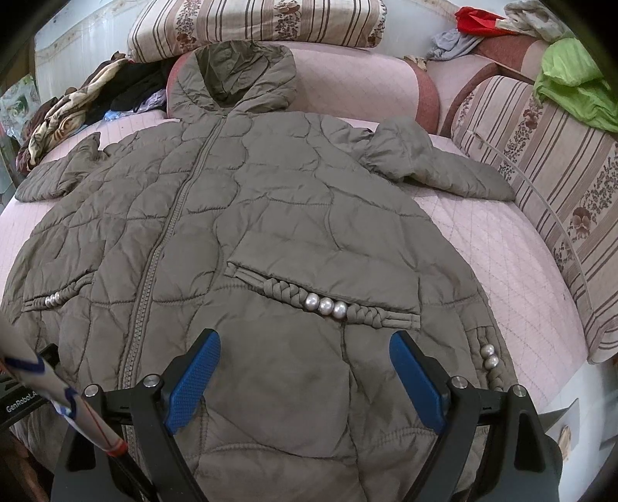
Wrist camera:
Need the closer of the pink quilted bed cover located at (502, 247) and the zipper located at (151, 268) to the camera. The zipper.
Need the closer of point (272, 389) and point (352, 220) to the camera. Point (272, 389).
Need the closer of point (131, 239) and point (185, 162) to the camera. Point (131, 239).
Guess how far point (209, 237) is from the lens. About 17.4 centimetres.
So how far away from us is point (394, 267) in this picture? About 17.4 centimetres.
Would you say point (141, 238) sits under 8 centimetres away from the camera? No.
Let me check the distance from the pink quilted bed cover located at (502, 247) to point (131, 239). About 47.0 centimetres.
